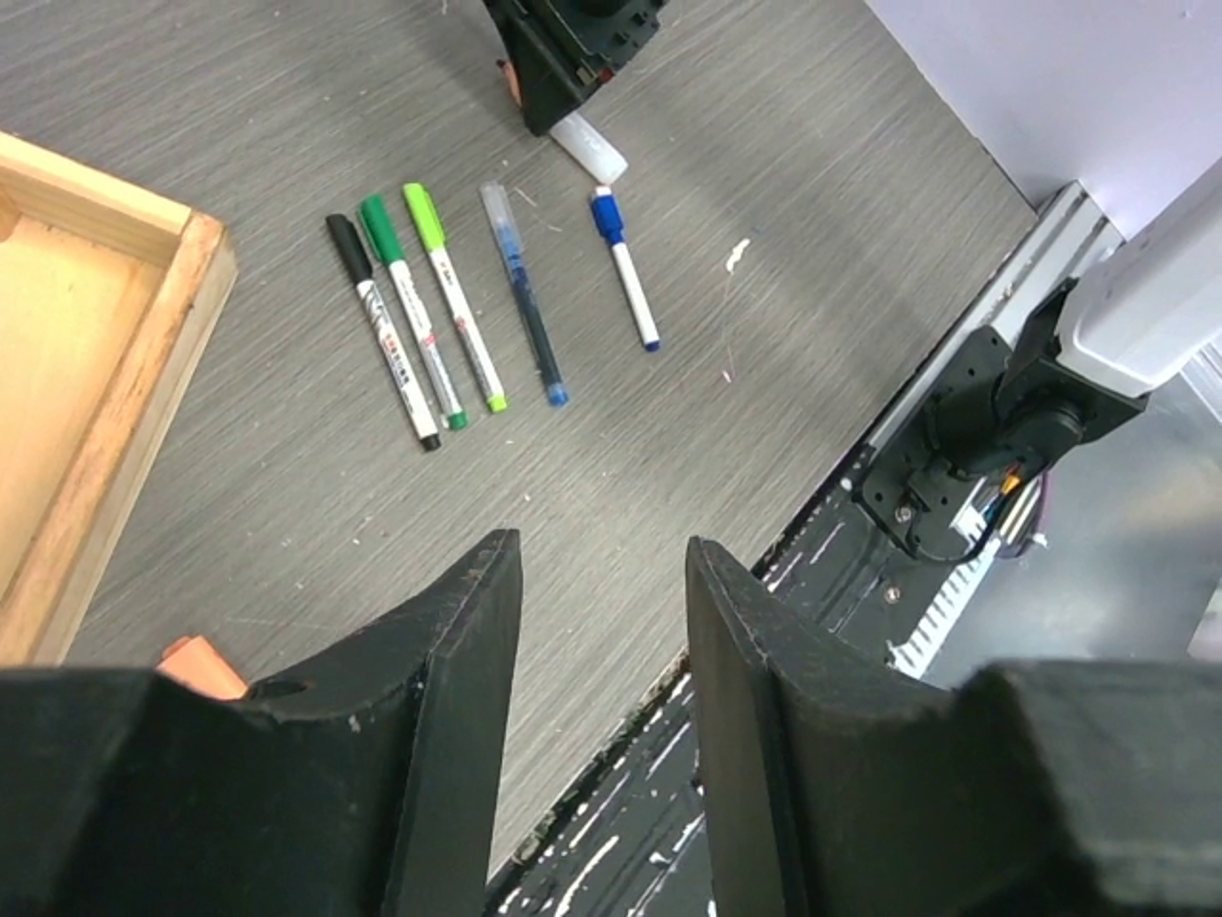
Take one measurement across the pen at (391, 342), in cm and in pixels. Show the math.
Physical size ~ 14.2 cm
Edges: (335, 213), (437, 448)
Apparent size = sqrt((437 - 335)**2 + (448 - 213)**2) = 256 px
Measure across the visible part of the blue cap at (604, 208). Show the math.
Physical size ~ 3.8 cm
Edges: (596, 187), (617, 243)
Apparent size = sqrt((617 - 596)**2 + (243 - 187)**2) = 60 px
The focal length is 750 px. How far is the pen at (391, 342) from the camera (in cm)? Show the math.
Depth = focal length * physical size / apparent size = 750 * 14.2 / 256 = 41.6 cm
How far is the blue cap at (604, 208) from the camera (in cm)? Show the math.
Depth = focal length * physical size / apparent size = 750 * 3.8 / 60 = 47.5 cm
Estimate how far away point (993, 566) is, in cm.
53.8
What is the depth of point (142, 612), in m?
0.347
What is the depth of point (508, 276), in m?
0.450
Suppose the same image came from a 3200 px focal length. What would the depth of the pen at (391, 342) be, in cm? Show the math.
Depth = focal length * physical size / apparent size = 3200 * 14.2 / 256 = 177.5 cm
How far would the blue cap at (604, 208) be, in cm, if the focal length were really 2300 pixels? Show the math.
Depth = focal length * physical size / apparent size = 2300 * 3.8 / 60 = 145.7 cm
